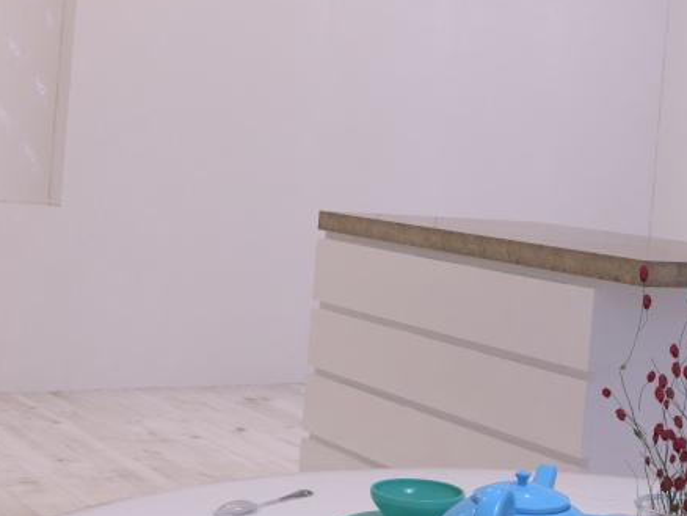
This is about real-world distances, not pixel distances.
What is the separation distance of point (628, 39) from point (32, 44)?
2.84 meters

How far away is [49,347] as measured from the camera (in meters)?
5.41

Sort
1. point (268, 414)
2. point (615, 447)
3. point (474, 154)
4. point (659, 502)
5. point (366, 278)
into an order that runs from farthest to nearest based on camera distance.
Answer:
point (474, 154), point (268, 414), point (366, 278), point (615, 447), point (659, 502)

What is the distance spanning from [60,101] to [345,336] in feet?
8.49

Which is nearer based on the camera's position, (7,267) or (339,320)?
(339,320)

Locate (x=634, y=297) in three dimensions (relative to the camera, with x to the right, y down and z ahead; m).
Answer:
(0.53, 0.07, 2.49)

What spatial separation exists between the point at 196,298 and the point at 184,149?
597 millimetres

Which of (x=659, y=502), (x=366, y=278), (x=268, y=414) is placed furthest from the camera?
(x=268, y=414)

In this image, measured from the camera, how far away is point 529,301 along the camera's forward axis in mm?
2602

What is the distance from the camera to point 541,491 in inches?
37.2

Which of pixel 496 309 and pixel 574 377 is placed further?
pixel 496 309

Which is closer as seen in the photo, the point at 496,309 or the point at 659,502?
the point at 659,502

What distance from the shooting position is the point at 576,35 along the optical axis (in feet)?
21.2

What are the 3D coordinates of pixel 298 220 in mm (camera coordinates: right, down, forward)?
(-182, -158, 5866)

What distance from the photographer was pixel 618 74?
6.63 meters

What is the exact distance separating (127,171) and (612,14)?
252cm

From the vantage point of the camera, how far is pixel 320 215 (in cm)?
332

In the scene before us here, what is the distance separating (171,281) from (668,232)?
252 cm

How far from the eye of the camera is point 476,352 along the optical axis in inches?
108

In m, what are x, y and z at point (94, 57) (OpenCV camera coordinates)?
(-0.93, -0.76, 5.38)

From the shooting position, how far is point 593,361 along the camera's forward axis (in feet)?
8.05

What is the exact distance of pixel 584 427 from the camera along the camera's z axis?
8.06ft

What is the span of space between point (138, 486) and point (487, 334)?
1.66 meters
